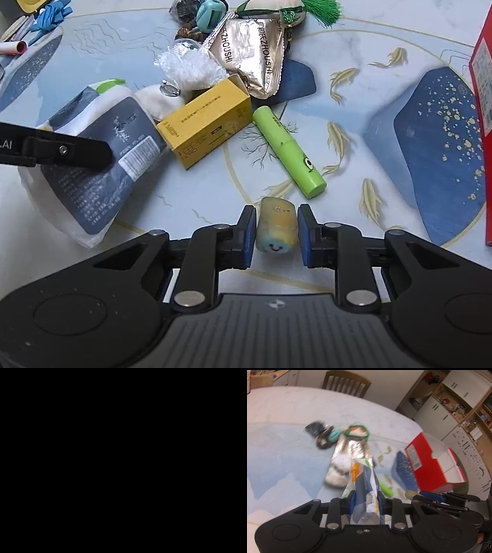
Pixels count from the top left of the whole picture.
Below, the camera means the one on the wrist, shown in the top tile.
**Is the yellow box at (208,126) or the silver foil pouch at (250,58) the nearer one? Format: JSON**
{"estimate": "yellow box"}

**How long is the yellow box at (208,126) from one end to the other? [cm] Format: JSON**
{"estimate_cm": 7.1}

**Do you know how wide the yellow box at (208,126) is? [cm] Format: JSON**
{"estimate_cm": 4.1}

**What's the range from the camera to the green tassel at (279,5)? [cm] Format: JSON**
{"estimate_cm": 26.5}

